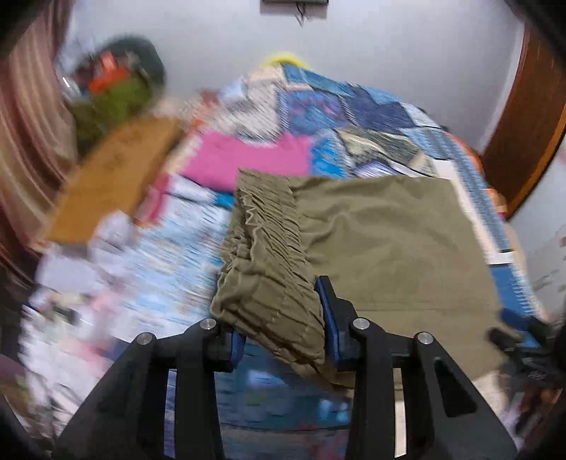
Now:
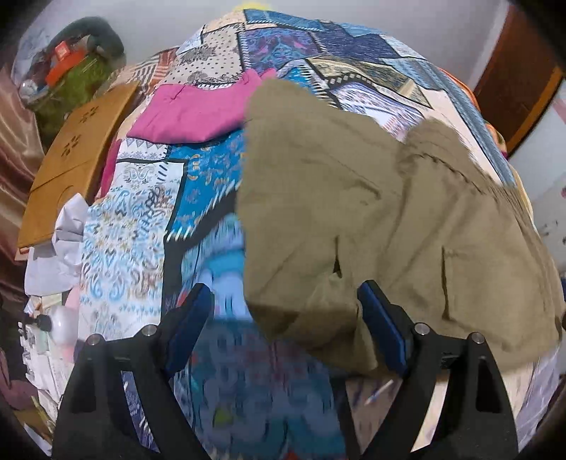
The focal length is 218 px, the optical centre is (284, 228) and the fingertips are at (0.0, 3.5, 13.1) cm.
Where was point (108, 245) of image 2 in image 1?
[157, 265]
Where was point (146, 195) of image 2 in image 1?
[193, 230]
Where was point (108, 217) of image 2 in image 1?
[160, 242]
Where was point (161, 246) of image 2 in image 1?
[208, 277]
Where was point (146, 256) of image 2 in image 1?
[194, 281]
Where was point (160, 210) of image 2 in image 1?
[208, 247]
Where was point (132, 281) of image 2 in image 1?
[179, 299]
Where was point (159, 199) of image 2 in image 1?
[206, 237]
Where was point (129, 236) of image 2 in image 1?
[178, 262]
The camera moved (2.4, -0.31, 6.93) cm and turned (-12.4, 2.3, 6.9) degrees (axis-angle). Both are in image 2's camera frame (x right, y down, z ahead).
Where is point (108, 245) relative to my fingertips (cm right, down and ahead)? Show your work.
Match in image 1: (157, 265)
Lens distortion: too large to triangulate
Depth by eye ≈ 18.4 cm
Right of the camera ≈ -19.7 cm
Down from the camera ≈ 2.0 cm
From the fingertips = (right, down, depth) − fingertips = (-19.7, 2.0, 18.4) − (0.0, 3.5, 13.1) = (-19.7, -1.5, 5.3) cm
Between the fingers? no
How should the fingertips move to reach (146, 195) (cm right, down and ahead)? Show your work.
Match in image 1: (193, 230)
Lens distortion: too large to triangulate
Depth by eye ≈ 23.2 cm
Right of the camera ≈ -17.3 cm
Down from the camera ≈ -4.1 cm
From the fingertips = (right, down, depth) − fingertips = (-17.3, -4.1, 23.2) − (0.0, 3.5, 13.1) = (-17.3, -7.6, 10.1) cm
Between the fingers? no
